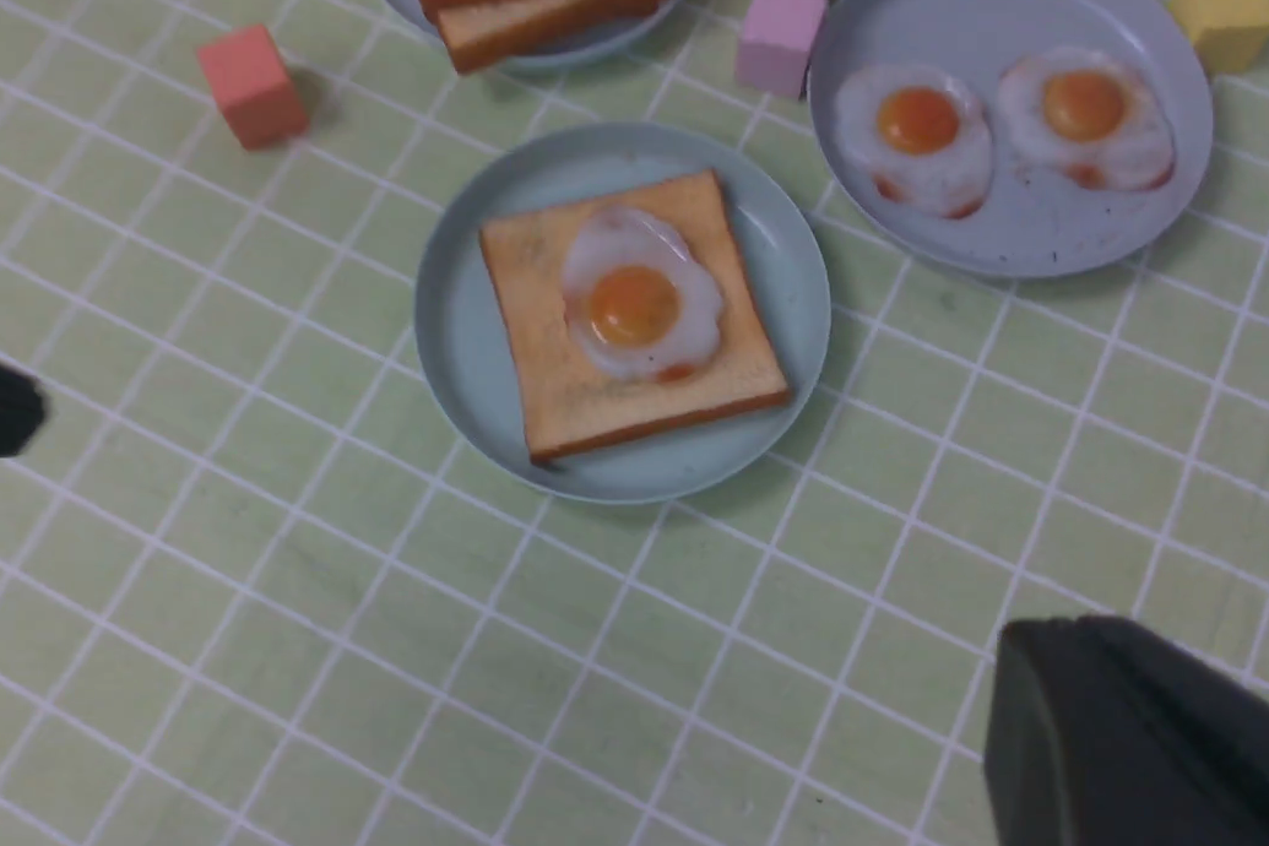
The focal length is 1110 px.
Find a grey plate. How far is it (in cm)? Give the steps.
Pixel: (601, 158)
Endpoints: (415, 312), (830, 312)
Size in the image = 830 - 415 = 415 px
Physical size: about 18.7 cm
Depth = focal length * physical size / size in the image = 1110 * 18.7 / 415 = 50.0 cm
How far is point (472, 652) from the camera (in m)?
0.470
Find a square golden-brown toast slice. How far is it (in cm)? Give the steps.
Pixel: (590, 410)
Endpoints: (510, 343), (748, 285)
Size in the image = sqrt((748 - 510)^2 + (343 - 285)^2) = 245 px
Physical size: about 10.8 cm
Depth = focal length * physical size / size in the image = 1110 * 10.8 / 245 = 48.9 cm
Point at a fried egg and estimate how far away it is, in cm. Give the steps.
Pixel: (1080, 115)
Endpoints: (1001, 118), (1164, 118)
Size in the image = 1164 - 1001 = 163 px
Physical size: about 7.7 cm
Depth = focal length * physical size / size in the image = 1110 * 7.7 / 163 = 52.4 cm
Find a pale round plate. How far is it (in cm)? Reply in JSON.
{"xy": [607, 38], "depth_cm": 55.6}
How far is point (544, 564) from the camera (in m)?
0.481
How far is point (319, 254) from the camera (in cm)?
53.3
